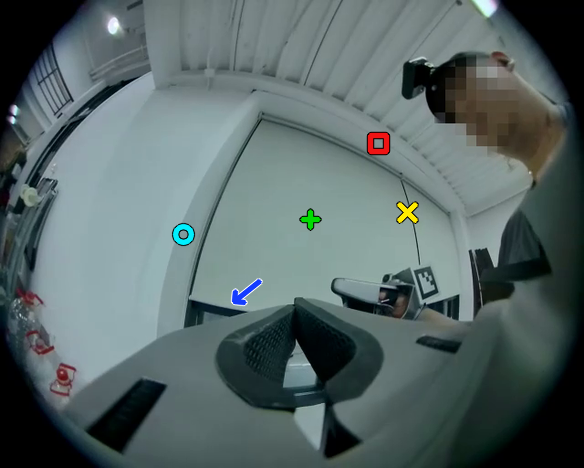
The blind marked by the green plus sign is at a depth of 806 mm.
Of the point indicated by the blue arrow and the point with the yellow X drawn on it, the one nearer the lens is the point indicated by the blue arrow.
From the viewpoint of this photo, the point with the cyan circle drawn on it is 450 mm away.
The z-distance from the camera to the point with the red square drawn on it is 1149 mm.
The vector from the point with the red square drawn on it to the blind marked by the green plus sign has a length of 1203 mm.
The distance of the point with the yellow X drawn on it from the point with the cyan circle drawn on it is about 1773 mm.
